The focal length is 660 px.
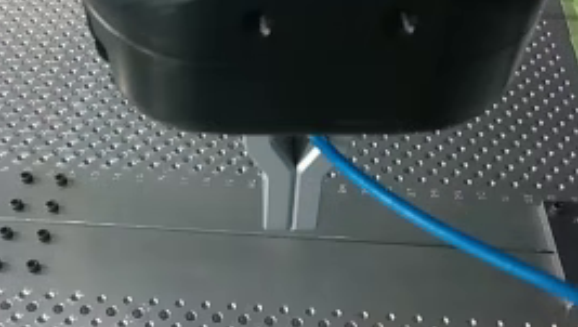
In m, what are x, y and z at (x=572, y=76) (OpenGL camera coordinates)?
(0.287, 0.087, -0.701)

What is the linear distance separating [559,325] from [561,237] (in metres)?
0.083

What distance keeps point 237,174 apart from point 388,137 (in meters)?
0.149

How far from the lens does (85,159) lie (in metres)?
0.582

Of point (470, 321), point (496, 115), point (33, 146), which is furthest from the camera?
point (496, 115)

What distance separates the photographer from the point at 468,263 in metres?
0.536

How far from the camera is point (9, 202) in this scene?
1.774 ft

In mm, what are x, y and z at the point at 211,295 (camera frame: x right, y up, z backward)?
(-60, -101, -498)

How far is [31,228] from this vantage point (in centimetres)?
52.6

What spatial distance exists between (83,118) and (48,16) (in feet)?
0.561

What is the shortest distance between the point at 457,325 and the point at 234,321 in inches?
6.55

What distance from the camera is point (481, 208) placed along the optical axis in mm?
576

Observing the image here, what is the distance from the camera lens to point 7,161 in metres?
0.574

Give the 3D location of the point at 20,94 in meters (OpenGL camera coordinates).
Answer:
(-0.263, 0.068, -0.633)

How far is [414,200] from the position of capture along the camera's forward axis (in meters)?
0.577

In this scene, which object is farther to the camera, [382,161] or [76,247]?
[382,161]

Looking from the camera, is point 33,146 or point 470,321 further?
point 33,146

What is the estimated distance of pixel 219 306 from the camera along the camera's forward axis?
1.615 feet

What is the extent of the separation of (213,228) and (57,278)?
0.426ft

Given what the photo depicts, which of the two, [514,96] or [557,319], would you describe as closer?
[557,319]

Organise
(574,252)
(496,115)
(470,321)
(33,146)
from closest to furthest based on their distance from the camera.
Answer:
1. (470,321)
2. (574,252)
3. (33,146)
4. (496,115)

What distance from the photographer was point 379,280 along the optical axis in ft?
1.704

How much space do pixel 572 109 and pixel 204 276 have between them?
402mm
